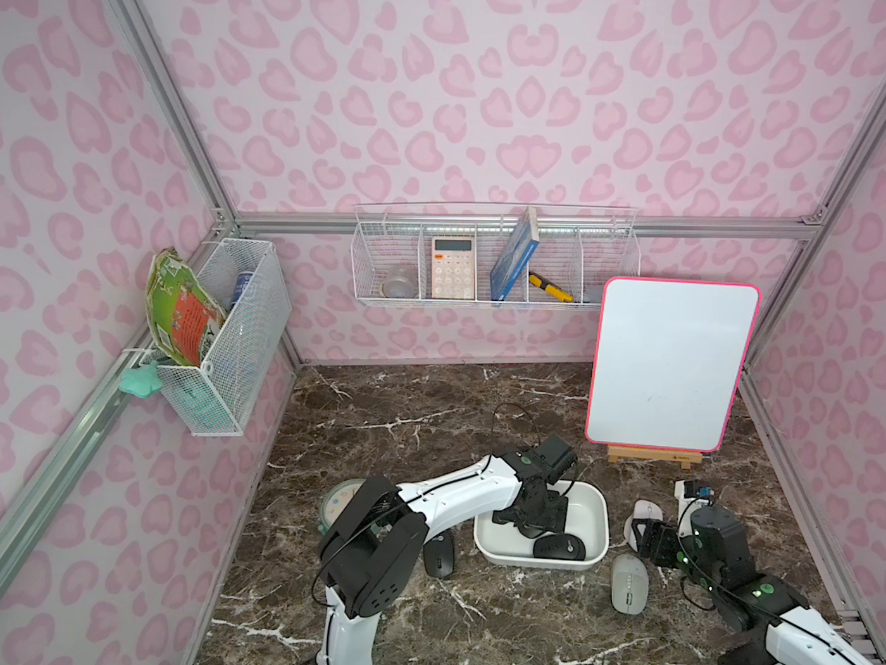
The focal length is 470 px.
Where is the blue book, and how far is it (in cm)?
(511, 265), 91.4 cm
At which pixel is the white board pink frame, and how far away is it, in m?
(667, 361), 0.924 m
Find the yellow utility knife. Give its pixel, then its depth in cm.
(536, 280), 100.2 cm
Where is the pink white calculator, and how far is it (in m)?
(453, 272), 0.968 m
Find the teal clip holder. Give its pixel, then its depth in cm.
(148, 383), 63.8 cm
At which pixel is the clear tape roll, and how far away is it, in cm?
(395, 287), 99.2 cm
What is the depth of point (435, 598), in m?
0.855
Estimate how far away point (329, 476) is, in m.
1.027
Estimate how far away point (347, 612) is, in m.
0.512
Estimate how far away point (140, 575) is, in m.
0.751
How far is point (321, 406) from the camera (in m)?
1.153
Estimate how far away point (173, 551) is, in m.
0.823
